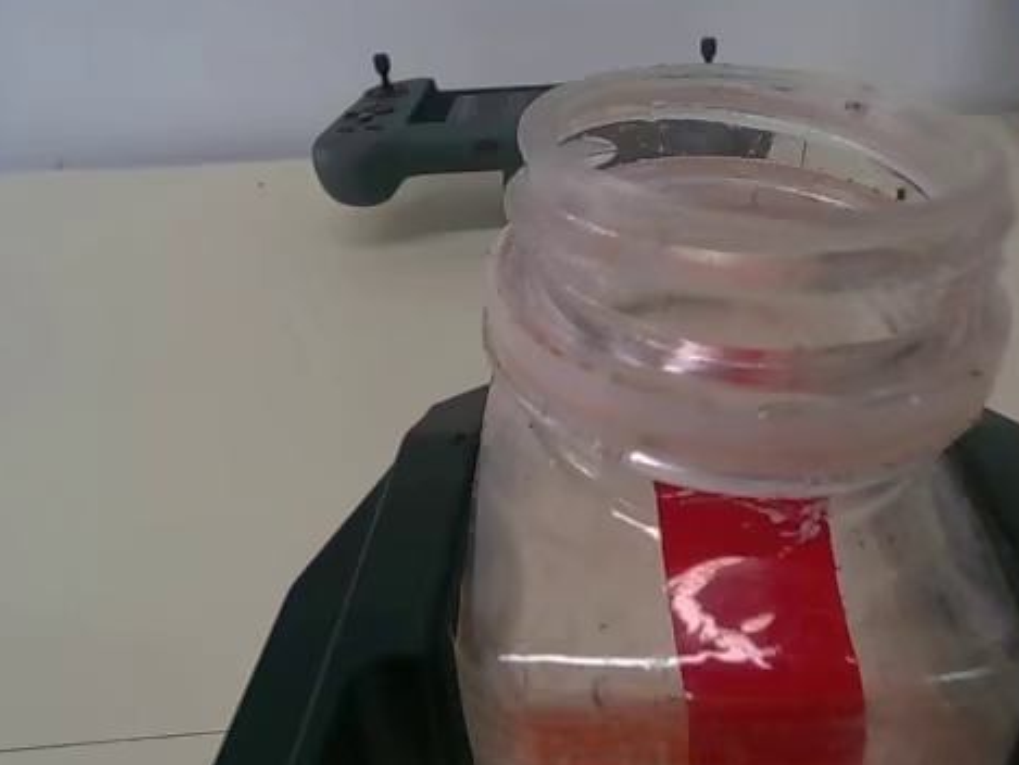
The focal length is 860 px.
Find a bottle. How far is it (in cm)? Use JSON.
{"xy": [741, 633], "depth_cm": 6.2}
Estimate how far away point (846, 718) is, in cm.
6.0
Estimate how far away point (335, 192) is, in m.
0.401
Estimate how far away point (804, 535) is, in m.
0.065
